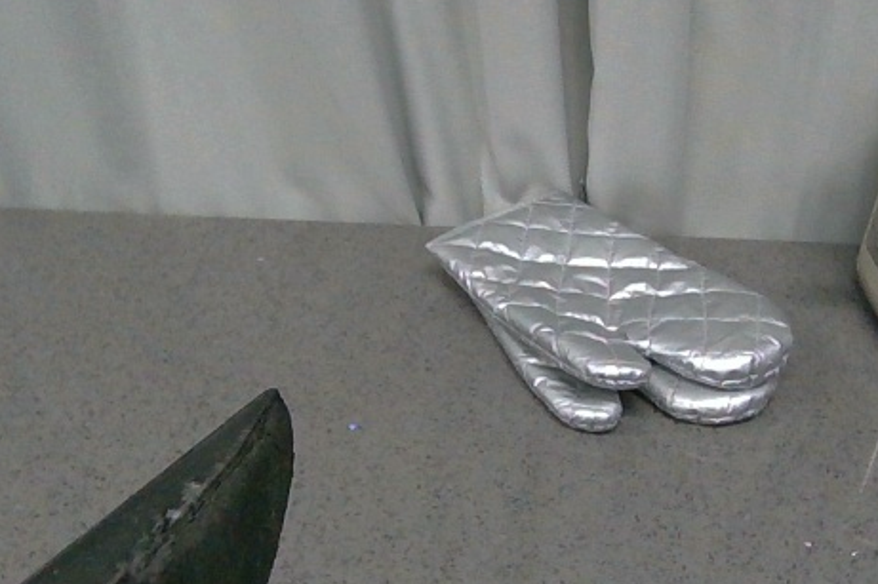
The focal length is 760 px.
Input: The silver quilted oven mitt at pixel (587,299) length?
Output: close to 27.8 centimeters
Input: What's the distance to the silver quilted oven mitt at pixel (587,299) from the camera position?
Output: Roughly 56.1 centimeters from the viewpoint.
